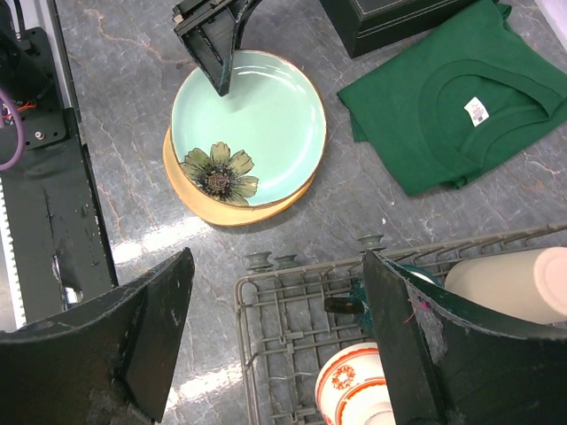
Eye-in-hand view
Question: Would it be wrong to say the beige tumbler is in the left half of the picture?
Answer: Yes

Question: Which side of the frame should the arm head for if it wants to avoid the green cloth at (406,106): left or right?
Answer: Left

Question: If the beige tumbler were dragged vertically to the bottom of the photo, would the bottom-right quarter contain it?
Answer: Yes

